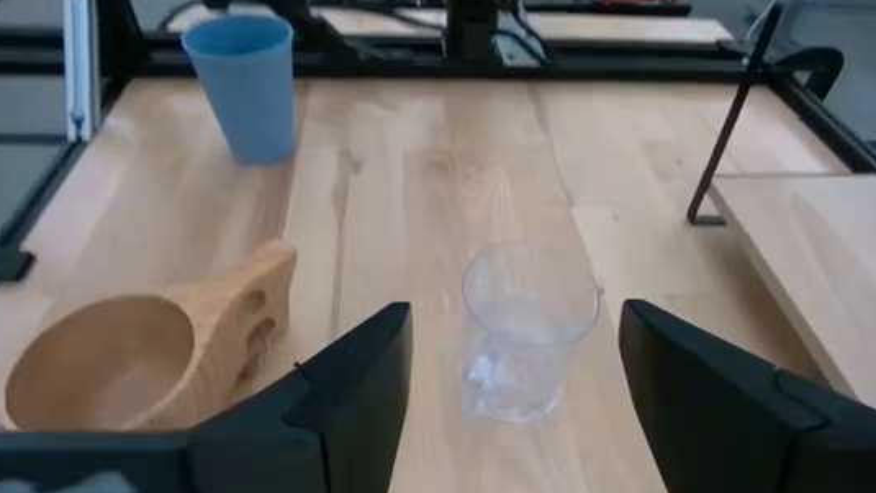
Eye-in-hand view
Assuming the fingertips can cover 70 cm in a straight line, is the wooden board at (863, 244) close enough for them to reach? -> yes
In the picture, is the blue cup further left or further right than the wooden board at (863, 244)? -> left
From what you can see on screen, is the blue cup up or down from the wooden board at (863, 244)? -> up
